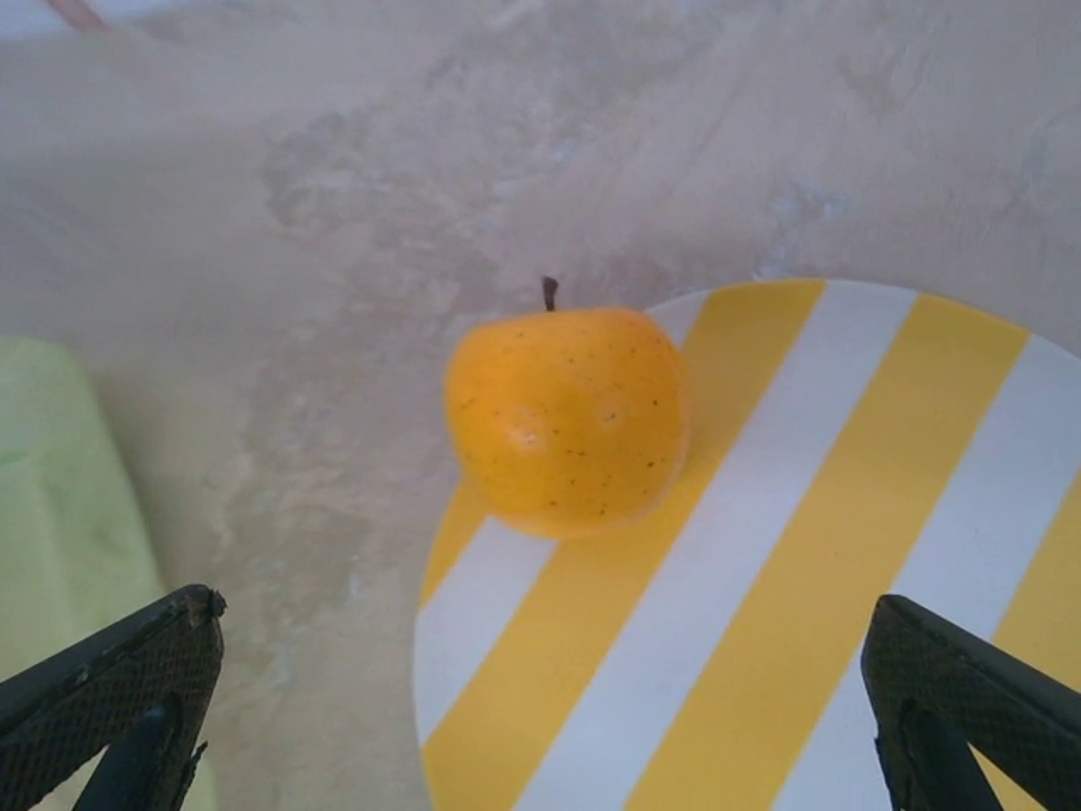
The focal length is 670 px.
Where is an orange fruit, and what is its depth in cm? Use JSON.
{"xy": [566, 414], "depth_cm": 18.0}
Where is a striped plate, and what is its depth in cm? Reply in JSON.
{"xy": [811, 560], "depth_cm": 21.6}
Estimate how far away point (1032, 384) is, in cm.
21.1
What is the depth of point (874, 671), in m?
0.091
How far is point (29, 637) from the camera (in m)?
0.295
